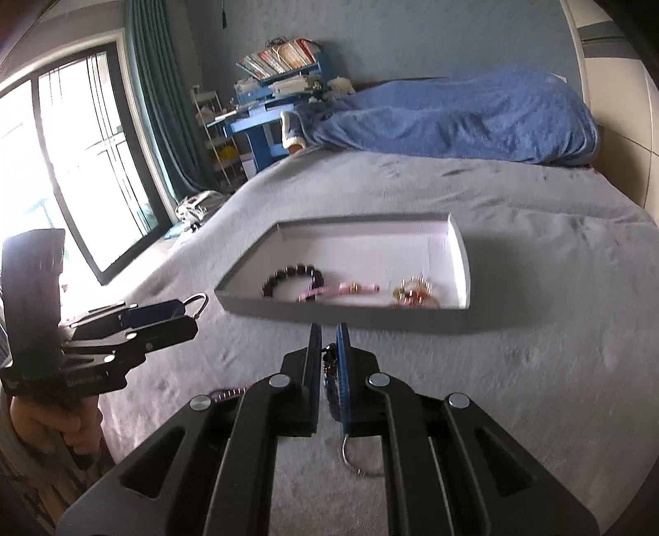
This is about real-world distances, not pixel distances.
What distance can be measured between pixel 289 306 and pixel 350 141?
3.013 feet

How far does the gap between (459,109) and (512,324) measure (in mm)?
941

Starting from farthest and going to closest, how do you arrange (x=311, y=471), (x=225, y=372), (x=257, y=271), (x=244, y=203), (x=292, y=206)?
(x=244, y=203) > (x=292, y=206) > (x=257, y=271) > (x=225, y=372) > (x=311, y=471)

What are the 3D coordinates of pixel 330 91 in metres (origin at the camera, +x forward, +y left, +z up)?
(1.405, -0.025, 1.209)

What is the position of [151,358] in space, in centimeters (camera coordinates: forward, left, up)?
(26.5, 23.3, -11.7)

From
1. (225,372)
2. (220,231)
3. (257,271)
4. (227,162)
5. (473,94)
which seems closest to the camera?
(225,372)

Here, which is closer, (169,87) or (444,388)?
(444,388)

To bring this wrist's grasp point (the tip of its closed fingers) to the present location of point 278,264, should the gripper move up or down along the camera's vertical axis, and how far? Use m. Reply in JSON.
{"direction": "up", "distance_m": 0.047}

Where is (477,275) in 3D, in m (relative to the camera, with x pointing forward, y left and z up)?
(0.271, -0.184, -0.005)

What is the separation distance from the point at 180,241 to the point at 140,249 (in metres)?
0.63

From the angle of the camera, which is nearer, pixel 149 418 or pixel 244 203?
pixel 149 418

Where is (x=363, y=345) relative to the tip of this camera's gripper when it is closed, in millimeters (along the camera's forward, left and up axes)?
(104, -35, -34)

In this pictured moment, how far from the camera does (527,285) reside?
23.2 centimetres

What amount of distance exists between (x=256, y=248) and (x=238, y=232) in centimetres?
16.2

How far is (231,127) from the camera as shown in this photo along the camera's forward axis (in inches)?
60.11

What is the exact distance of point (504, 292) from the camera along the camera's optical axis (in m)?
0.24

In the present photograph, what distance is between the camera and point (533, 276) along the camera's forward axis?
0.786ft

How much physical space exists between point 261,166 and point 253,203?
4.739 ft

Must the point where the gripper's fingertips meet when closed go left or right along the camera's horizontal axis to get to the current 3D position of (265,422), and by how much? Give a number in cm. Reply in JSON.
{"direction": "left", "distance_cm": 1.6}

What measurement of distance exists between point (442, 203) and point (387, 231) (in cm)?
16.4

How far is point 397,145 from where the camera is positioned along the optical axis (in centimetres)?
87.7

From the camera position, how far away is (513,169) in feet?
1.85

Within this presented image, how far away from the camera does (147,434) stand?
0.563ft

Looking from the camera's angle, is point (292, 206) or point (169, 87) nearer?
point (292, 206)

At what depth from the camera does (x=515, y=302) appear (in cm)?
22.0

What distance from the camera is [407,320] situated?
220mm

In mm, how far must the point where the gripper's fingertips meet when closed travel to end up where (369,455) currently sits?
103
